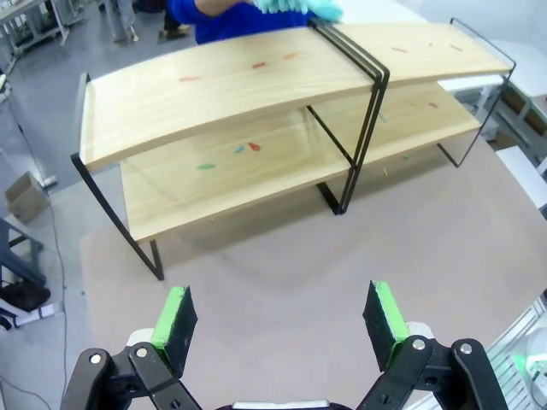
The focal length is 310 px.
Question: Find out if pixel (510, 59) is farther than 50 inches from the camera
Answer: nope

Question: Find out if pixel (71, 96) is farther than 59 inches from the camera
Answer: yep

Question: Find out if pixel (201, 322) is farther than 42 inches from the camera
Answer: nope

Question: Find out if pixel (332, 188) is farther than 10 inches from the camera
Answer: yep

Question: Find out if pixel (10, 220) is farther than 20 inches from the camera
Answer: yep

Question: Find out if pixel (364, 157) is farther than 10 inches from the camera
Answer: yep

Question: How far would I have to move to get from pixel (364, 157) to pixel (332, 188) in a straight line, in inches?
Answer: 7 inches

